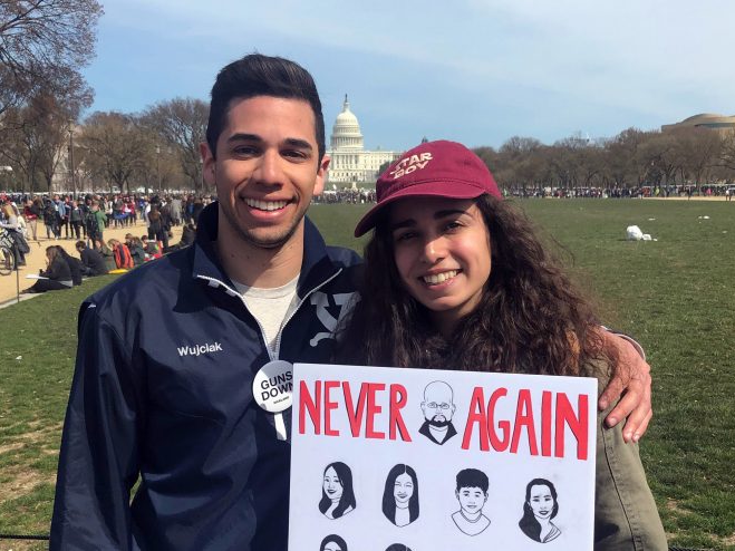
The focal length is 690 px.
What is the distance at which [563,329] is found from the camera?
2305 millimetres

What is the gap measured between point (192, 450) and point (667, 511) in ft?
14.4

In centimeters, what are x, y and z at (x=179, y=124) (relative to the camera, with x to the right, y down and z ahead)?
(-1914, -1535, 6984)

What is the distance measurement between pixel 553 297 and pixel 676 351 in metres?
8.24

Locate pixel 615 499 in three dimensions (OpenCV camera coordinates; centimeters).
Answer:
(72, 65, 202)

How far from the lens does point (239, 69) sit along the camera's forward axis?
2421 mm

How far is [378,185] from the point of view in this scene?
95.4 inches

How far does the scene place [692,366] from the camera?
9.01 meters

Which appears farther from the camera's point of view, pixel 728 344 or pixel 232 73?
pixel 728 344

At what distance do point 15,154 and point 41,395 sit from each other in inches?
2220

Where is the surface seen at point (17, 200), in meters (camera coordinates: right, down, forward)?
(-35.12, -7.55, 68.72)

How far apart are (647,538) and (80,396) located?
1.78 meters

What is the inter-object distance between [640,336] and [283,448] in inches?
378

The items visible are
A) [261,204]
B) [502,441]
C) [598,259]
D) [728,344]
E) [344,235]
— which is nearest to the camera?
[502,441]

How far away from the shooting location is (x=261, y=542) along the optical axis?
2.19 m

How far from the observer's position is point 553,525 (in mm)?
1946

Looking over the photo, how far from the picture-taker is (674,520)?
5157 mm

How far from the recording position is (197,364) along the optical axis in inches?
88.5

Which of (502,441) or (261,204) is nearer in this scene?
(502,441)

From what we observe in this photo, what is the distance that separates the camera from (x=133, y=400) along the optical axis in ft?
7.31

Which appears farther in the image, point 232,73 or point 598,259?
point 598,259

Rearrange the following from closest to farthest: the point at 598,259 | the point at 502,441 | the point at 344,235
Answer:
the point at 502,441, the point at 598,259, the point at 344,235

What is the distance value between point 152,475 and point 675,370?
8.07 m
